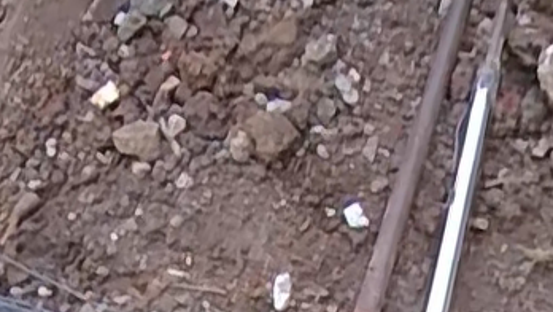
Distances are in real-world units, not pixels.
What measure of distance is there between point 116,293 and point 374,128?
11.87 inches

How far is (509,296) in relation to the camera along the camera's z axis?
2.784 ft

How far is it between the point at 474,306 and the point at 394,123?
0.652 feet

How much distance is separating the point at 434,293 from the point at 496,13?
0.313m

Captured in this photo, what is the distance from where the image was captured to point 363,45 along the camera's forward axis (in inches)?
37.18

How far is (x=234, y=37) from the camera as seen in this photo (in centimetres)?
94.9

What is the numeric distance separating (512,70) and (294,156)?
0.251 m

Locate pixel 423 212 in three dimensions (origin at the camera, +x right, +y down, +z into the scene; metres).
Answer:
(0.145, 0.056, 0.876)

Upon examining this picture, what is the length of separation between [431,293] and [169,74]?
348 millimetres

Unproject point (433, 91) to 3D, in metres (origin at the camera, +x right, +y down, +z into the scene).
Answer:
(0.163, -0.067, 0.914)

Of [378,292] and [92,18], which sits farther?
[92,18]

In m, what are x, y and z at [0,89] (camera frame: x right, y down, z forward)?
(-0.286, -0.069, 0.940)

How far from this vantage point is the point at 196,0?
3.137ft

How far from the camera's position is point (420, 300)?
2.809 feet

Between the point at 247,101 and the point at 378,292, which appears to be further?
the point at 247,101

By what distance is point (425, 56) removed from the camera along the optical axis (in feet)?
3.070

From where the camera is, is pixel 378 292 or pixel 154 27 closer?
pixel 378 292

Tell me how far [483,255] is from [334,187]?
16.1 centimetres

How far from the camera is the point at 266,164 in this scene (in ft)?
2.911

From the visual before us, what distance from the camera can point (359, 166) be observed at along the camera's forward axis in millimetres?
901

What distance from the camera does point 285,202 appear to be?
0.895m
